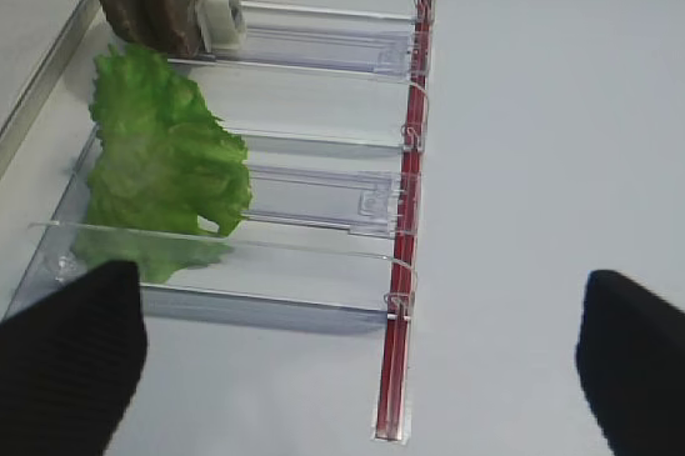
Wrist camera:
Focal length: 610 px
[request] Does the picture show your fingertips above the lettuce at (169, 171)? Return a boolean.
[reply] false
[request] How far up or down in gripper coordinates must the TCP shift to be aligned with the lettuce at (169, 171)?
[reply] 3.3 cm down
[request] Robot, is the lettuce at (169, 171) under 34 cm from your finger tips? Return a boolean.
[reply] true
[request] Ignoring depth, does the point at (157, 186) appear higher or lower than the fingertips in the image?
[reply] higher
